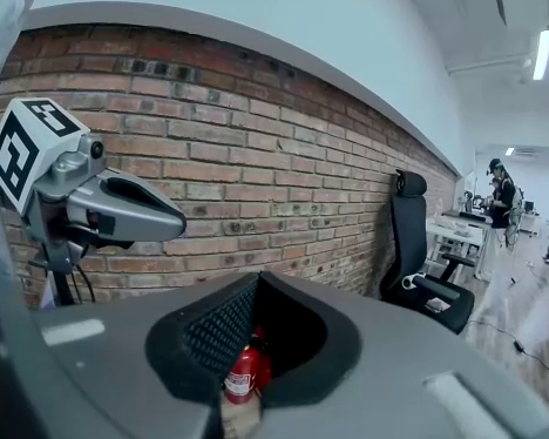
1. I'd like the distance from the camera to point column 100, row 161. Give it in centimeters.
12.5 centimeters.
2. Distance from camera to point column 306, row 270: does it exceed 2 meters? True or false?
False.
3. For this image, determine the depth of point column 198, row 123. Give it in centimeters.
44.0 centimeters.
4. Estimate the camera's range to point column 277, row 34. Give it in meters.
0.331 meters.
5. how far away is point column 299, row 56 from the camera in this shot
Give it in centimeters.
42.2 centimeters.
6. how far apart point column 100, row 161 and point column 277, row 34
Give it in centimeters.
53.7 centimeters.
